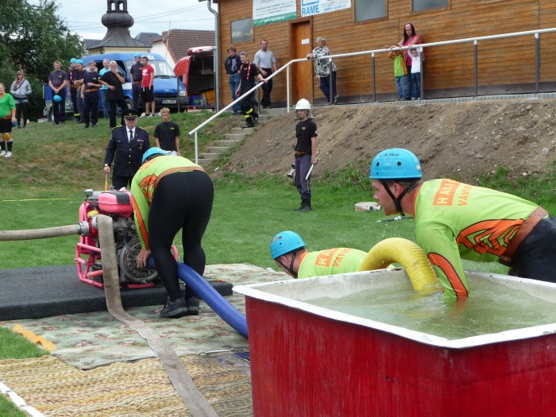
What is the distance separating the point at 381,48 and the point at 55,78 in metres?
11.5

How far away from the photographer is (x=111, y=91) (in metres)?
25.2

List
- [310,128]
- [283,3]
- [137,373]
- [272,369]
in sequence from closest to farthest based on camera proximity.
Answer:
[272,369], [137,373], [310,128], [283,3]

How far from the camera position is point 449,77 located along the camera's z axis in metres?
20.5

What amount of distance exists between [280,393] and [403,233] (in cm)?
844

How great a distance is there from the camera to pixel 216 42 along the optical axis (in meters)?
29.2

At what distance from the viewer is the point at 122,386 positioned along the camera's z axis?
18.3 ft

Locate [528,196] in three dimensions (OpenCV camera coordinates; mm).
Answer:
(4476, -213, 15305)

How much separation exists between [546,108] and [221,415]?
13798 mm

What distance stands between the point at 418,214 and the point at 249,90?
805 inches

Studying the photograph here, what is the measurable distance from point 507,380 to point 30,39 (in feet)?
185

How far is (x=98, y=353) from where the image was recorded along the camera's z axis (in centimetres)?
651

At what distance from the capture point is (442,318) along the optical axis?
14.4ft

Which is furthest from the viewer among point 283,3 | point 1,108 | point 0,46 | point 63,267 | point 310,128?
point 0,46

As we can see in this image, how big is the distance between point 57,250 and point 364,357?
8.98 m

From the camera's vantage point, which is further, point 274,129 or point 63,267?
point 274,129

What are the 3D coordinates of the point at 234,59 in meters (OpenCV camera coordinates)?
(-1.30, -4.46, 25.70)

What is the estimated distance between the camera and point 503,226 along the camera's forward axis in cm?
482

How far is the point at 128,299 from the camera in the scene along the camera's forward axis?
8.30 meters

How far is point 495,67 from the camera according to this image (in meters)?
19.4

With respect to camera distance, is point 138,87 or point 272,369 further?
point 138,87

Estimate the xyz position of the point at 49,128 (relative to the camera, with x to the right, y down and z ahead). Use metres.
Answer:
(-7.84, -2.75, 29.41)
